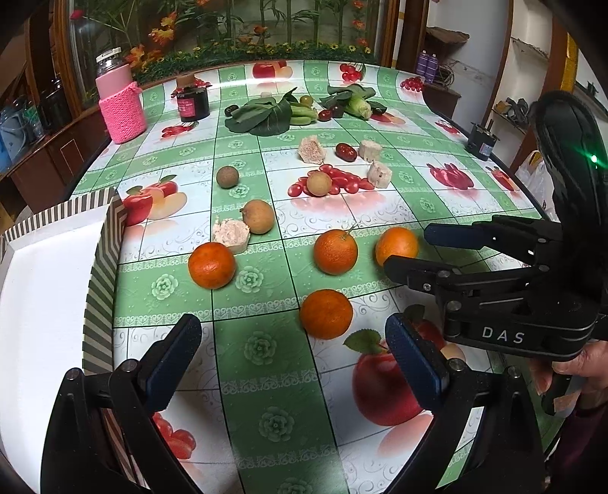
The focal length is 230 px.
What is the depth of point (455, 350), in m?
0.129
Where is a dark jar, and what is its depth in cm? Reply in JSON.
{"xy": [193, 100], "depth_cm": 31.5}
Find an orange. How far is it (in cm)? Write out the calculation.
Location: (326, 312)
Edge pixels: (302, 303), (349, 325)
Apparent size = sqrt((349 - 302)^2 + (325 - 303)^2) = 52 px
True size: about 3.0 cm
Depth = focal length * true size / apparent size = 230 * 3.0 / 52 = 13.3 cm
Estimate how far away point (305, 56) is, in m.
0.944
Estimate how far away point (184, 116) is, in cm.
33.7
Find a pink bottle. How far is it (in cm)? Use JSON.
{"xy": [121, 108], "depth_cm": 26.3}
